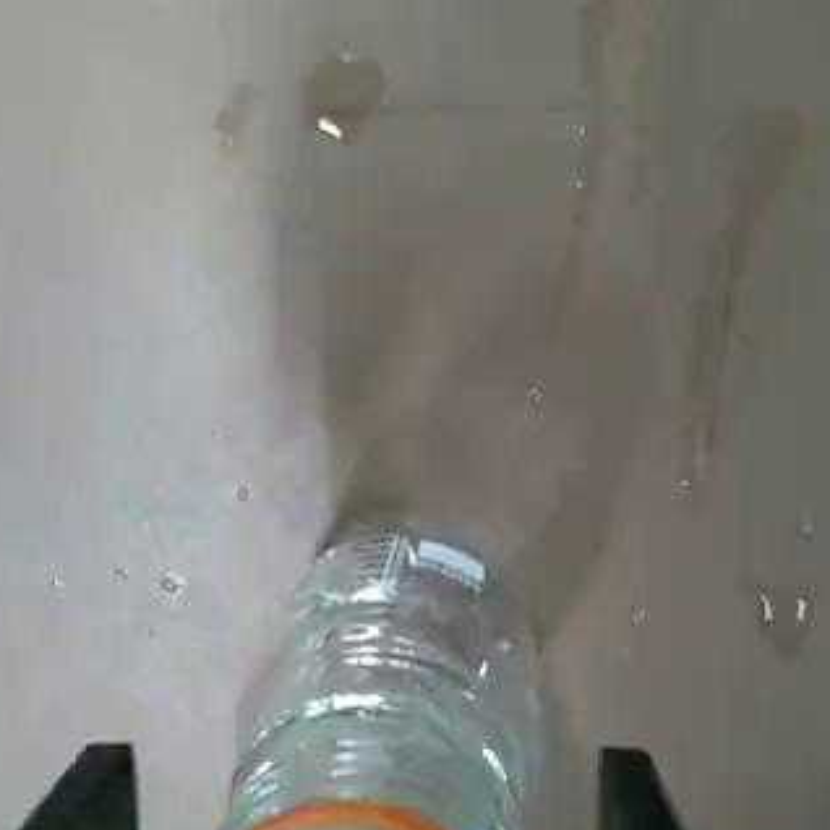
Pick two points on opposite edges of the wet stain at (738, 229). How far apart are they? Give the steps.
Real span ≈ 6.6 cm
Edges: (684, 426), (773, 107)
Apparent span = sqrt((773 - 684)^2 + (426 - 107)^2) = 331 px
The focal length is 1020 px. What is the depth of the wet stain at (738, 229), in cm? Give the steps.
Distance from the camera = focal length * real span / apparent span = 1020 * 6.6 / 331 = 20.3 cm
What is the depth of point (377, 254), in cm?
21.0
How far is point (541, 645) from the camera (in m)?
0.231
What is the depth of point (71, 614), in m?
0.237
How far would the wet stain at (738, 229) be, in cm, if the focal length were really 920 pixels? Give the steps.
Distance from the camera = focal length * real span / apparent span = 920 * 6.6 / 331 = 18.3 cm
